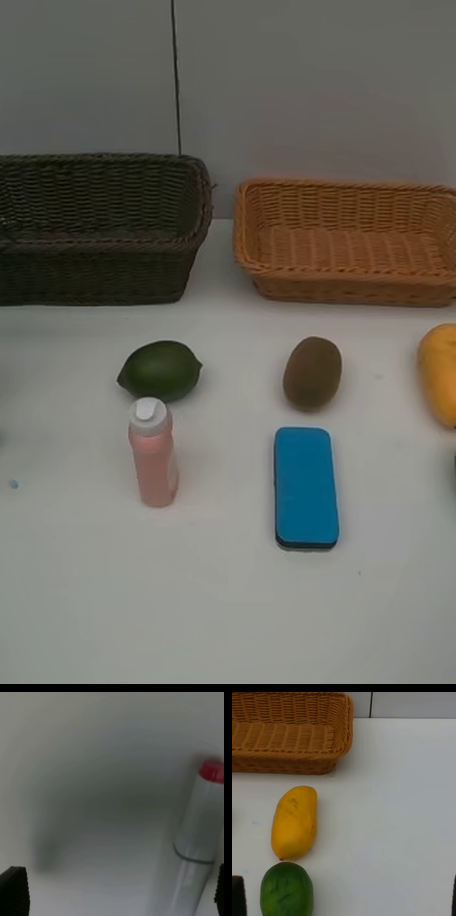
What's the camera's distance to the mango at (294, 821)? 405 mm.
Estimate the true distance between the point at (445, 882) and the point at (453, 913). 306 mm.
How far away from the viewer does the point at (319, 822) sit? 466 mm.
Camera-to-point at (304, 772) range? 521 mm.
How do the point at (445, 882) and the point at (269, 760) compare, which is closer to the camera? The point at (445, 882).
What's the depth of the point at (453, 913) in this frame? 119 mm.
